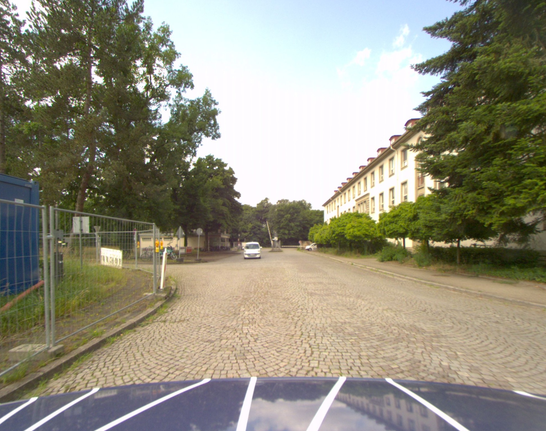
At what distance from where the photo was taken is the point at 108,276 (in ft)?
28.0

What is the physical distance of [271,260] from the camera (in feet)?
82.2

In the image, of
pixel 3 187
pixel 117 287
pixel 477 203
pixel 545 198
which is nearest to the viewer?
pixel 3 187

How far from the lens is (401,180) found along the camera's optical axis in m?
29.2

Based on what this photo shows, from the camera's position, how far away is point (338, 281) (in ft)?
37.9

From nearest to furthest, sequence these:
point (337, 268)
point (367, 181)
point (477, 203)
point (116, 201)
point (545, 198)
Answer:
1. point (545, 198)
2. point (477, 203)
3. point (337, 268)
4. point (116, 201)
5. point (367, 181)

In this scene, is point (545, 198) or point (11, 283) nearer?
point (11, 283)

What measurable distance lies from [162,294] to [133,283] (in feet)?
11.0

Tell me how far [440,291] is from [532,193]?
3969 millimetres

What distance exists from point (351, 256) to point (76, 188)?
2917 cm

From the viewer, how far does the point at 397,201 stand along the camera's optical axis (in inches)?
1174

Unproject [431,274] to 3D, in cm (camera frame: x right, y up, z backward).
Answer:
(809, -310, -1396)

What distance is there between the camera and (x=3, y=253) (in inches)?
214

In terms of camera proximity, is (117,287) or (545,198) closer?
(545,198)

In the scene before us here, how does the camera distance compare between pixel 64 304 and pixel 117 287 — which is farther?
pixel 117 287

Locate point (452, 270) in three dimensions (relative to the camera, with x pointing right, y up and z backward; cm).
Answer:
(915, -288, -1400)

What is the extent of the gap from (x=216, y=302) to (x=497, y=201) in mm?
9644

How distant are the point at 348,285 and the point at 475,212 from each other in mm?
4803

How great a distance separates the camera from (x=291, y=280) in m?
11.5

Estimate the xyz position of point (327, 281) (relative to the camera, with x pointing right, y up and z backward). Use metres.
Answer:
(2.37, -2.95, -11.59)

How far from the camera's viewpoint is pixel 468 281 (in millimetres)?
11230

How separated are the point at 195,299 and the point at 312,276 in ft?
23.1

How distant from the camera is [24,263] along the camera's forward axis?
5.90 meters
